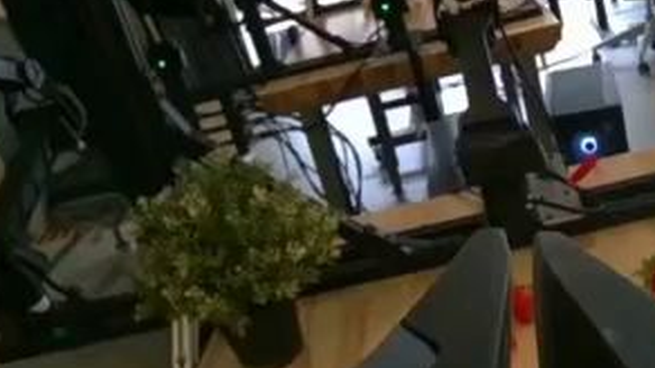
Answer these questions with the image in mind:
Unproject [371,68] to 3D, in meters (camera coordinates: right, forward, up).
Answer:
(0.108, 1.754, 0.277)

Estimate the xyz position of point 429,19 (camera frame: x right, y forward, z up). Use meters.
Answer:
(0.095, 0.667, 0.153)

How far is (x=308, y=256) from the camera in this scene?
27.10 inches

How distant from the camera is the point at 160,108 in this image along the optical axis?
0.786 m

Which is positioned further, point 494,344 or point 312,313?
point 312,313

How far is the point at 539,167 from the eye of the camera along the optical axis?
78.8cm

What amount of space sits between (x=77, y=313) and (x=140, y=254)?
0.263 meters

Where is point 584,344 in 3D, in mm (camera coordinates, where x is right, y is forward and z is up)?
(28, 79, -18)

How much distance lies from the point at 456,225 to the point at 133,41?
16.39 inches

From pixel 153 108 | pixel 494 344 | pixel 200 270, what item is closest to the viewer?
pixel 494 344

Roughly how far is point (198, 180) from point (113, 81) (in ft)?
0.515

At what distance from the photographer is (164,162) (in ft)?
2.586

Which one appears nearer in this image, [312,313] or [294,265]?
[294,265]

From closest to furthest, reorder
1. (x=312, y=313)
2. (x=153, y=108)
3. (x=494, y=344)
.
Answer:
(x=494, y=344) → (x=153, y=108) → (x=312, y=313)

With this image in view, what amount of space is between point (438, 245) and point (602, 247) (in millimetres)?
185

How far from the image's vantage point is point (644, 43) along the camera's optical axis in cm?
373.0

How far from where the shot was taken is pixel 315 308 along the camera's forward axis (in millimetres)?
844

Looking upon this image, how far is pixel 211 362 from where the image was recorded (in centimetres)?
81.0

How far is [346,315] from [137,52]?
0.348 meters

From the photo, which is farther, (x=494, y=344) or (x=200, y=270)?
(x=200, y=270)

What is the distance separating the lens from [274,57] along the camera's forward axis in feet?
6.435

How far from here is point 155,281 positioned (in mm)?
671

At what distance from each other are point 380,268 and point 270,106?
1032 millimetres
